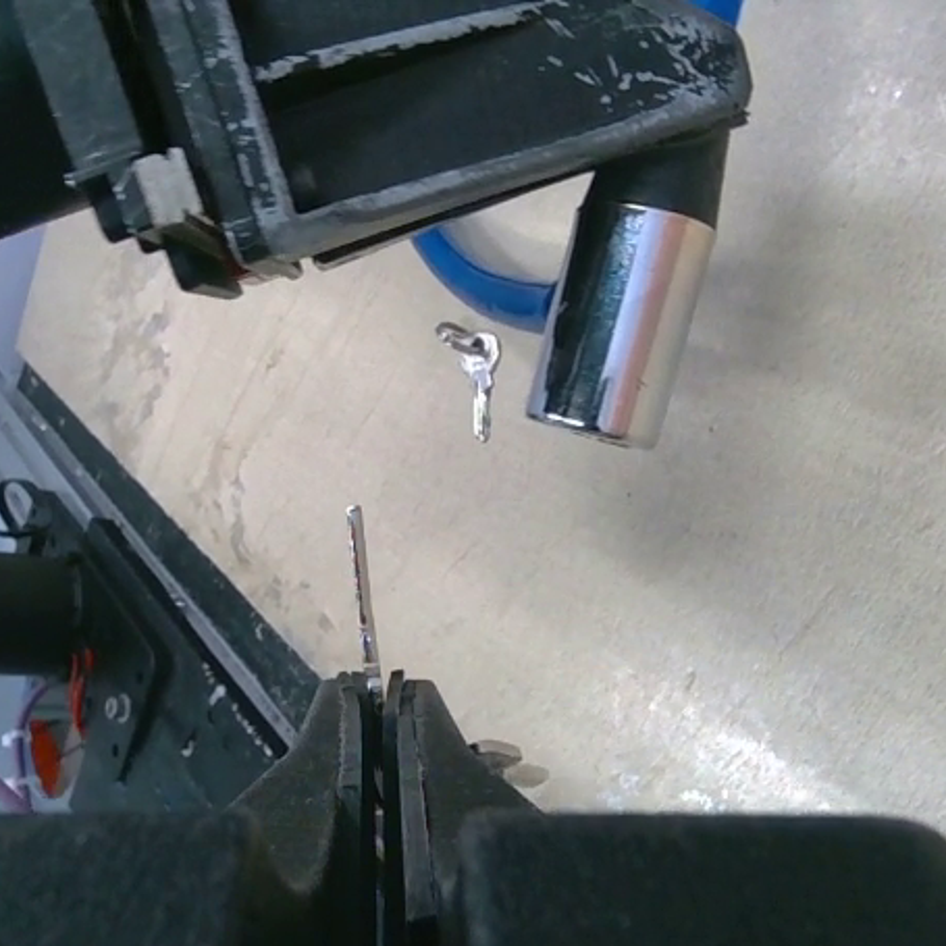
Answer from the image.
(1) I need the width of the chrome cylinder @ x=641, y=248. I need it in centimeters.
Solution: around 2.3 centimeters
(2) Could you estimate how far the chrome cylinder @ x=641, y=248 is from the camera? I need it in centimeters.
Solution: around 14.9 centimeters
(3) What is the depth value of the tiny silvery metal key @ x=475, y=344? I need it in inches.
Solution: around 11.2 inches
